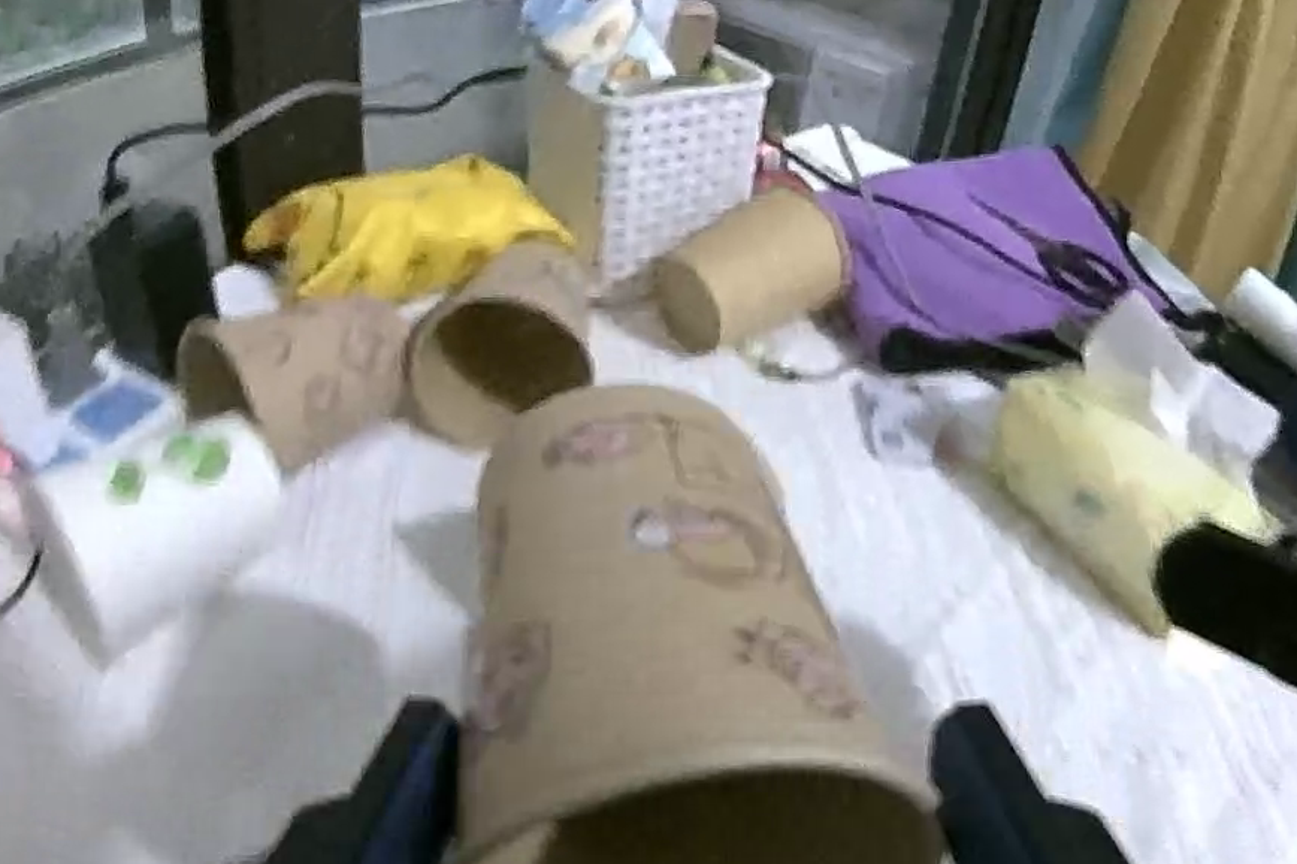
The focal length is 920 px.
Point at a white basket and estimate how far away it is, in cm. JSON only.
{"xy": [641, 169], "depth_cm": 41.3}
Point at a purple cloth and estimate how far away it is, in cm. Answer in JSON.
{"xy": [991, 256], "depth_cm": 47.2}
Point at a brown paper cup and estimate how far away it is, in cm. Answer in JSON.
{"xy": [683, 809], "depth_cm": 14.5}
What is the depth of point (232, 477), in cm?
27.7
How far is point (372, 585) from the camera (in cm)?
31.4
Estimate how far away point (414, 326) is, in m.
0.35
